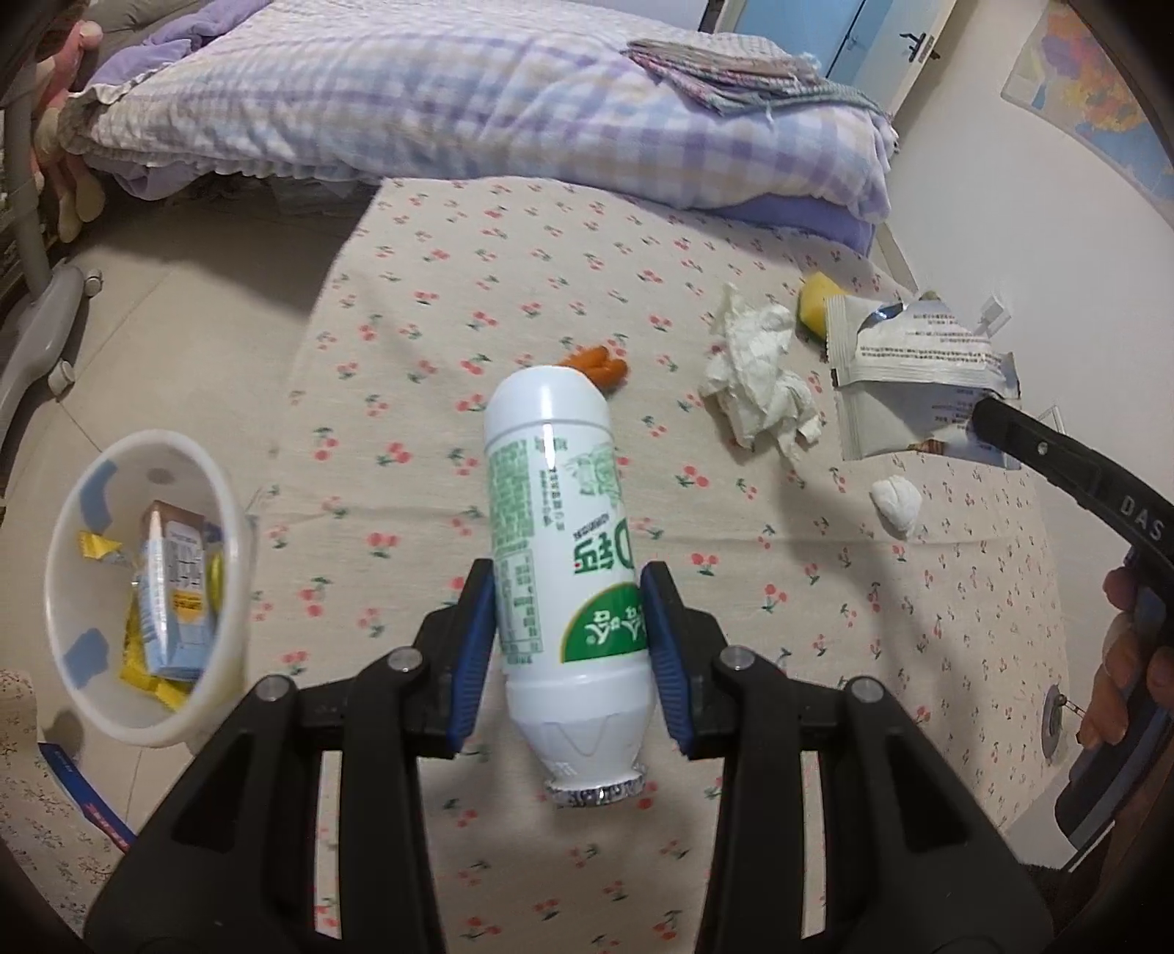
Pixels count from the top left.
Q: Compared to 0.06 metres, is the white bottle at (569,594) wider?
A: no
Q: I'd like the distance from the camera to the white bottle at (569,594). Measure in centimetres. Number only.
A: 9.6
